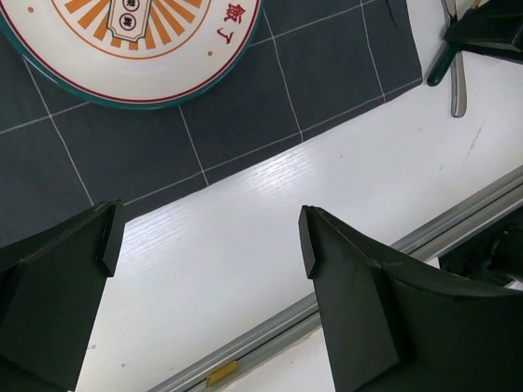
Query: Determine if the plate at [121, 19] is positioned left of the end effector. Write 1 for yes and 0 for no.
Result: 1
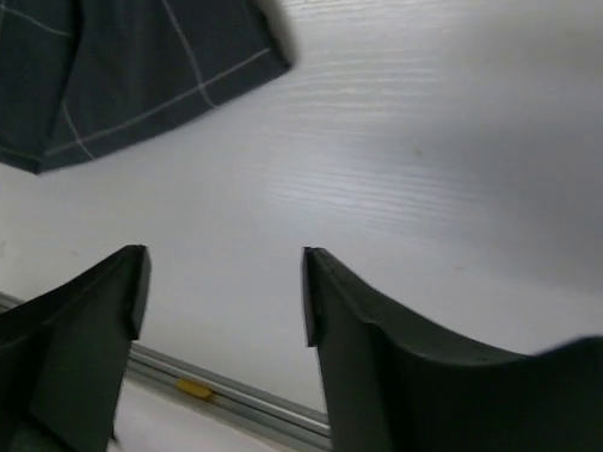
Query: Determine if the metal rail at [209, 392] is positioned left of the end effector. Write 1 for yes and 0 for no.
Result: 1
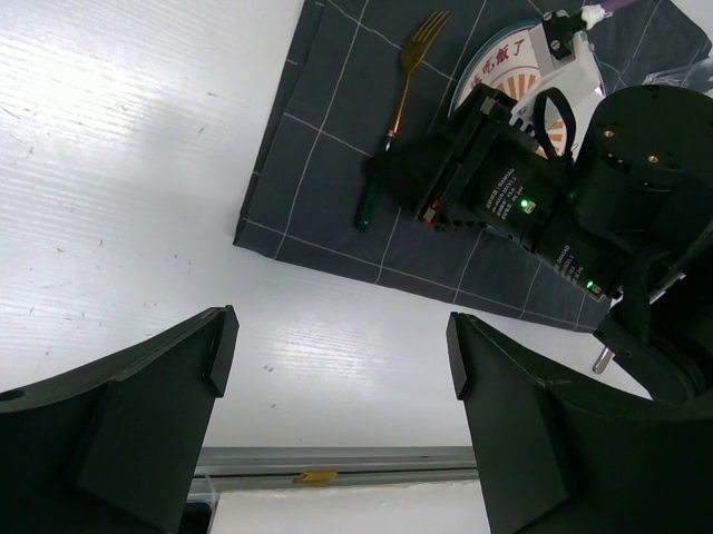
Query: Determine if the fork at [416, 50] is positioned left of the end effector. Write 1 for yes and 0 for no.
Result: 0
